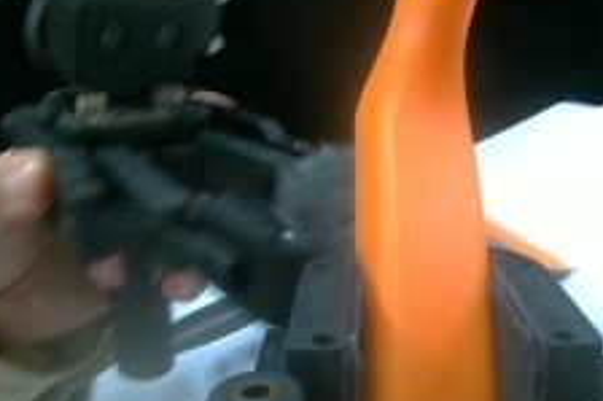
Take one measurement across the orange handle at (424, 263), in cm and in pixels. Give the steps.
Physical size ≈ 2.1 cm
Edge pixels: (356, 263), (485, 263)
Size in the image = 485 - 356 = 129 px
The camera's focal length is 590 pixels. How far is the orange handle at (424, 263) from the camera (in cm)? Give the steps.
Depth = focal length × physical size / size in the image = 590 × 2.1 / 129 = 9.6 cm
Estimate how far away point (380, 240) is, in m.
0.091
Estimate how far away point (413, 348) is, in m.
0.087
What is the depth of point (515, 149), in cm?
54.7
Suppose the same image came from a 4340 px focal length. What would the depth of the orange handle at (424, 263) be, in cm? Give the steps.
Depth = focal length × physical size / size in the image = 4340 × 2.1 / 129 = 70.7 cm
